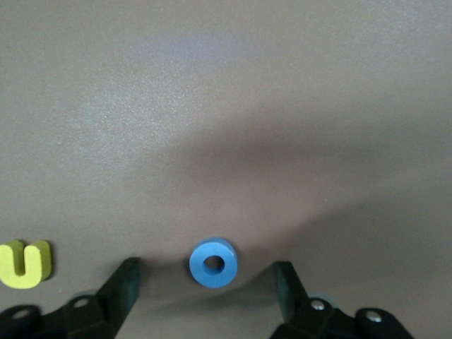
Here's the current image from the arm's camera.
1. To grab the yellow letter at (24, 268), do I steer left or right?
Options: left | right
left
